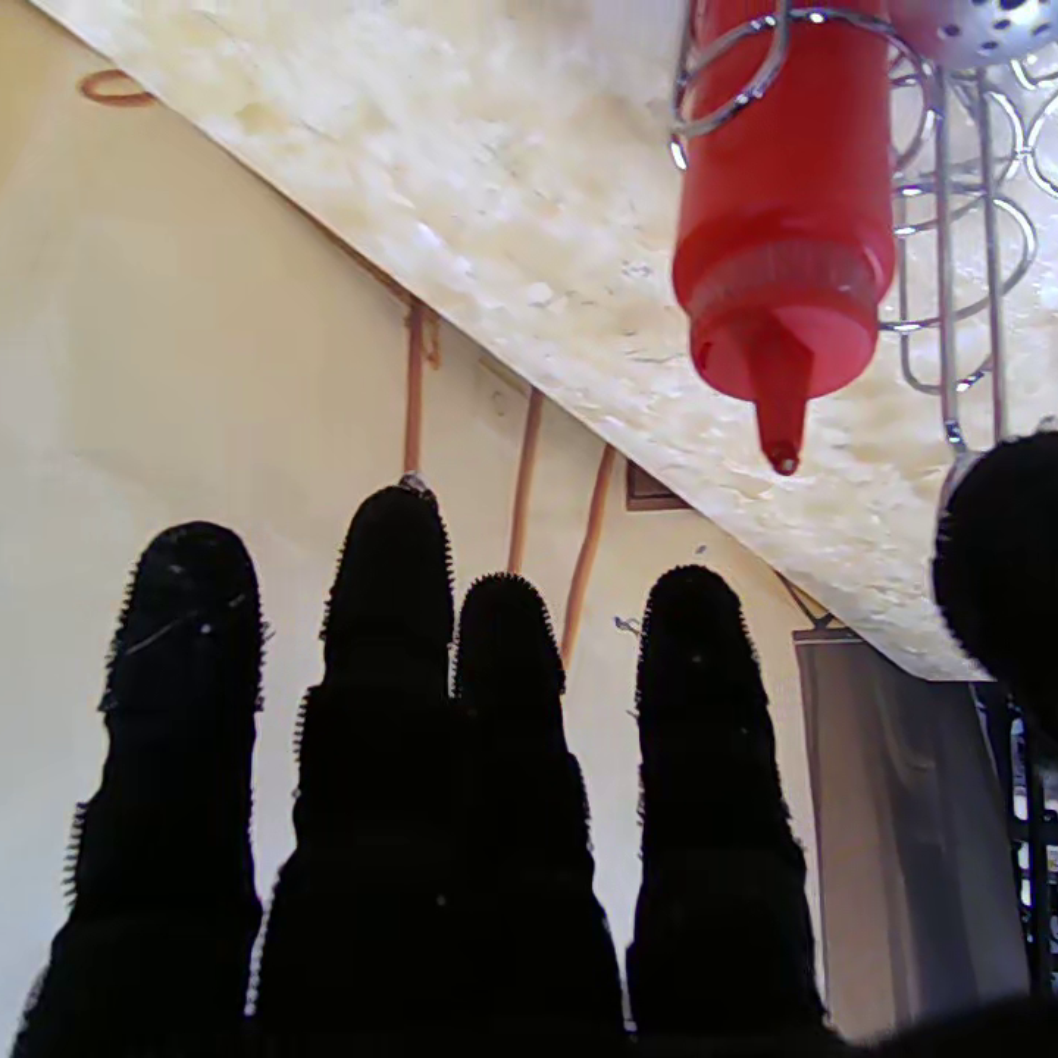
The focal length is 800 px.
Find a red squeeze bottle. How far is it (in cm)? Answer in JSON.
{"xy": [785, 210], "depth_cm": 15.8}
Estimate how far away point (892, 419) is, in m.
0.443
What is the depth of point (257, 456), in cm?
31.9
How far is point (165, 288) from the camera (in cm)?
30.0
